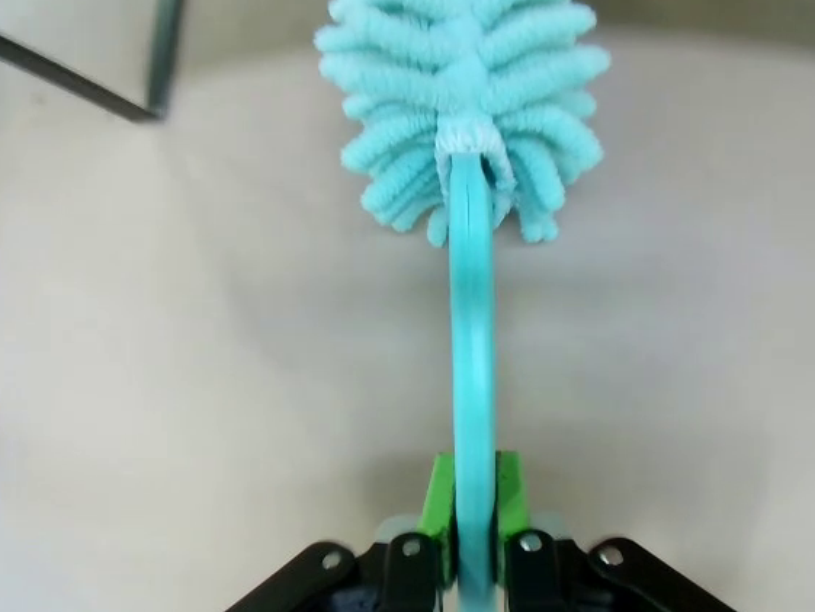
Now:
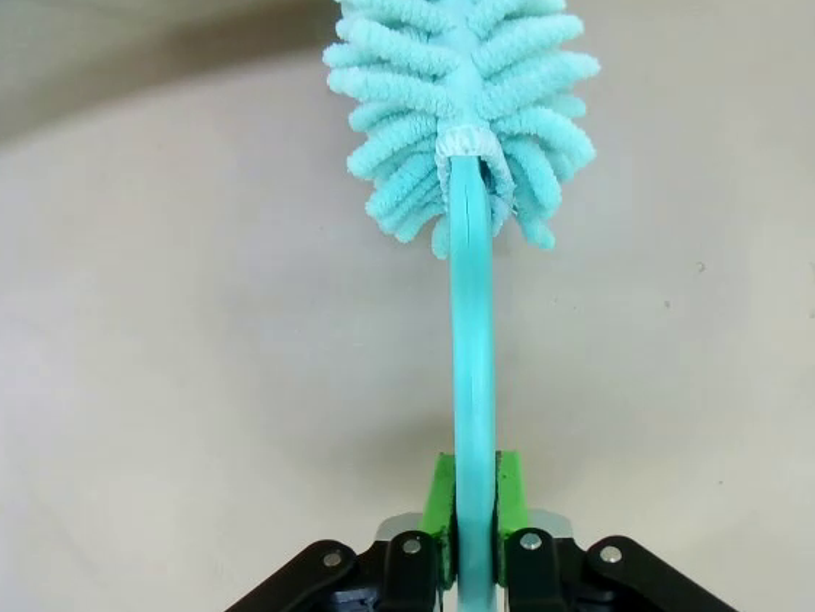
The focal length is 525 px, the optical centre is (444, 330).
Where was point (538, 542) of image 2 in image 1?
on the gripper
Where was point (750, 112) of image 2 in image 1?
out of view
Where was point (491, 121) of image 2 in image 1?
moved
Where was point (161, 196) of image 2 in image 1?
[718, 167]
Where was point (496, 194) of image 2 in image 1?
moved
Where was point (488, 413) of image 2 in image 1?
moved
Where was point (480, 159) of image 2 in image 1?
moved
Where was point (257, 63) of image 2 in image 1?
[799, 47]
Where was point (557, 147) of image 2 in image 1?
moved
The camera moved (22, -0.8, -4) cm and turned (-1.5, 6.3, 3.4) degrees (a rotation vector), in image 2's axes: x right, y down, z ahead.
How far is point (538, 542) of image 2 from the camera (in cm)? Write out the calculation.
Match in image 1: it moves with the camera, so can't triangulate
Estimated depth ≈ 10.3 cm
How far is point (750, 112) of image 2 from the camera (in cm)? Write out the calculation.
Match in image 1: out of view, so can't triangulate
Estimated depth ≈ 23.1 cm
